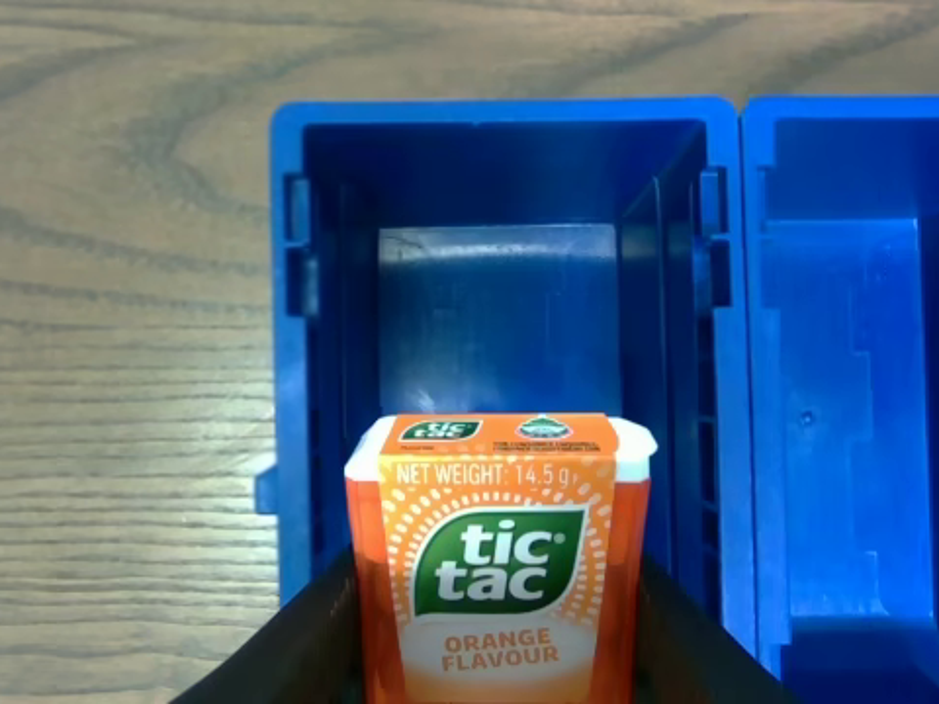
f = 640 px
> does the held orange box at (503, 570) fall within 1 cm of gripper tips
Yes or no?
no
